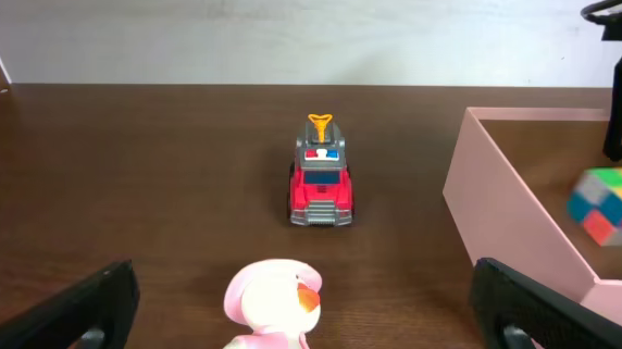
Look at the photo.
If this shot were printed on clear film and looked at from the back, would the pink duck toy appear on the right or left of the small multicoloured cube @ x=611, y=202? right
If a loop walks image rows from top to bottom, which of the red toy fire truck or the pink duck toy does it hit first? the red toy fire truck
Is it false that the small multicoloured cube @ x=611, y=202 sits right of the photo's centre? no
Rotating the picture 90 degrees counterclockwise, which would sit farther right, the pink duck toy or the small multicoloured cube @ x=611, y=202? the pink duck toy
